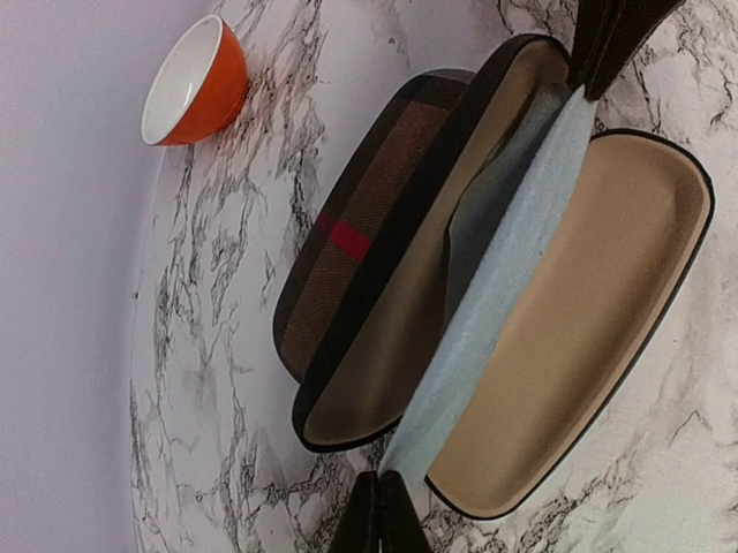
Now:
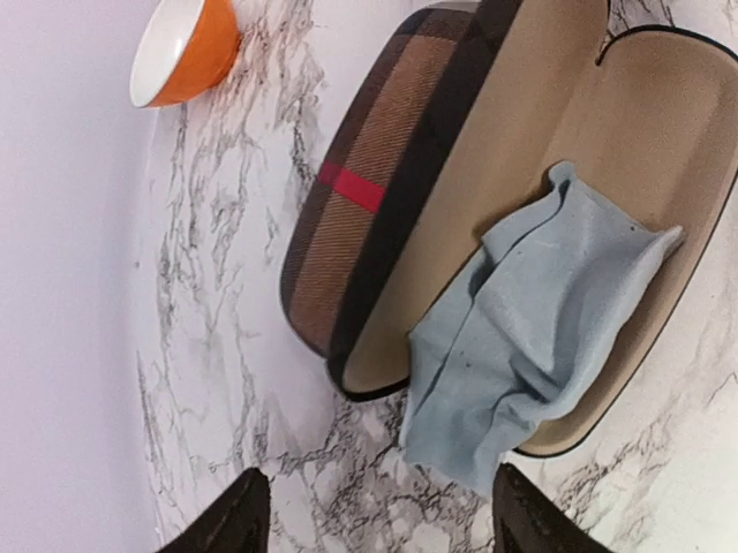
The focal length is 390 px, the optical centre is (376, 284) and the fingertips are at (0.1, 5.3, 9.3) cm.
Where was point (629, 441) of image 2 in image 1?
[596, 476]
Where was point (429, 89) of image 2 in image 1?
[420, 154]
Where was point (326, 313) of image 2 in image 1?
[312, 350]
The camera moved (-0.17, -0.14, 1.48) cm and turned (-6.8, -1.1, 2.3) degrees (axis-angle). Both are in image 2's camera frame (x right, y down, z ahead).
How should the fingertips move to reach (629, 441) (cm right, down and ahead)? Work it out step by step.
Same point in image 1: (596, 476)
Lens distortion: too large to triangulate
Depth ≈ 11.8 cm
Right of the camera ≈ 9.6 cm
Down from the camera ≈ 6.0 cm
From the fingertips = (right, down, depth) − fingertips = (9.6, 6.0, 11.8) − (0.1, 5.3, 9.3) = (9.5, 0.7, 2.5) cm
Between the fingers? no
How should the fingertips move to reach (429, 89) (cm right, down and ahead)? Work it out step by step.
Same point in image 1: (420, 154)
Lens distortion: too large to triangulate
Depth ≈ 12.1 cm
Right of the camera ≈ 1.8 cm
Down from the camera ≈ -6.7 cm
From the fingertips = (right, down, depth) − fingertips = (1.8, -6.7, 12.1) − (0.1, 5.3, 9.3) = (1.7, -12.0, 2.8) cm
Between the fingers? no
